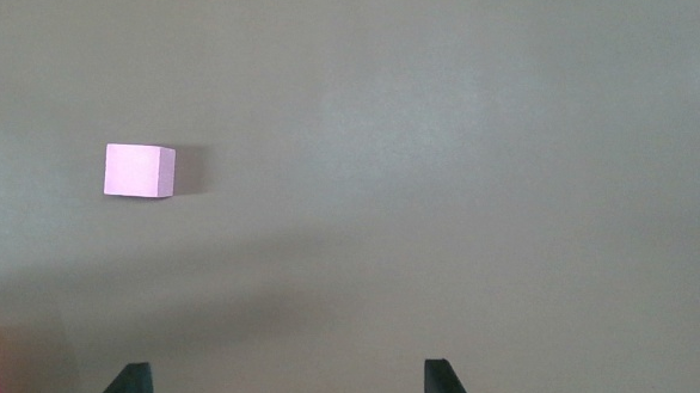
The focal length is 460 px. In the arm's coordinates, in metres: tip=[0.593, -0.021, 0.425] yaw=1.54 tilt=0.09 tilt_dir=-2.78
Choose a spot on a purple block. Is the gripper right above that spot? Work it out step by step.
Purple block: at (139, 170)
Spot straight below the gripper: (321, 236)
Error right in the picture ~ -0.207 m
Error up in the picture ~ 0.084 m
Picture right, in the arm's axes = (cos(yaw), sin(yaw)) = (cos(1.54), sin(1.54)) = (0.031, 1.000)
Picture up, in the arm's axes = (-sin(yaw), cos(yaw)) = (-1.000, 0.031)
Move = error right * picture right + error up * picture up = -0.207 * (0.031, 1.000) + 0.084 * (-1.000, 0.031) = (-0.090, -0.204) m
Target = tip + move = (0.593, -0.021) + (-0.090, -0.204) = (0.503, -0.225) m
Distance to move = sqrt((-0.090)**2 + (-0.204)**2) = 0.223 m
Lined up (within 0.02 m)? 0.223 >= 0.02, so no
